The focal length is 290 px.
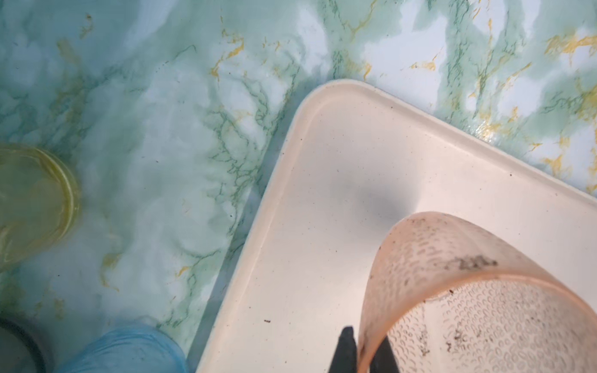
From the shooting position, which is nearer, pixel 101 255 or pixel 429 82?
pixel 429 82

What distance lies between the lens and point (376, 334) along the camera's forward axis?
0.252ft

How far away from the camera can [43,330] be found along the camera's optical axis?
216mm

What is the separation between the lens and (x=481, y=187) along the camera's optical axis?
17.7 centimetres

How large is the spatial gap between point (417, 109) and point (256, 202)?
11.9cm

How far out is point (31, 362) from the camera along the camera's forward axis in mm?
206

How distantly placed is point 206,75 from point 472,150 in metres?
0.17

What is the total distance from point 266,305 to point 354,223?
7.6 centimetres

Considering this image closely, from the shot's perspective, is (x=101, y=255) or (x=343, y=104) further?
(x=101, y=255)

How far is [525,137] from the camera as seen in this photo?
17.2 cm

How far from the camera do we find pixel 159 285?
8.17 inches

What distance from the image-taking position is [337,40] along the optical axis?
17.7 cm

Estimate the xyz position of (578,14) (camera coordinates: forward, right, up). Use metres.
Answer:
(0.158, 0.191, 0.111)

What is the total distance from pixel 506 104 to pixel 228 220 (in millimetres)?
198

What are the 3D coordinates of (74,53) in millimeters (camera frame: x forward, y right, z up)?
(194, -123, 71)

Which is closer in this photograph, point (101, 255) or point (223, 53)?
point (223, 53)

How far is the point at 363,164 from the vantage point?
0.598 ft

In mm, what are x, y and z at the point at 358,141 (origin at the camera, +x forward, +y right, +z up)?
(181, 39, 27)

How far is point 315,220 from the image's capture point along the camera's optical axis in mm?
190

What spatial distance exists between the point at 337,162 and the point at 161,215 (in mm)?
113

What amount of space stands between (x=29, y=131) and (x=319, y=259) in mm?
181
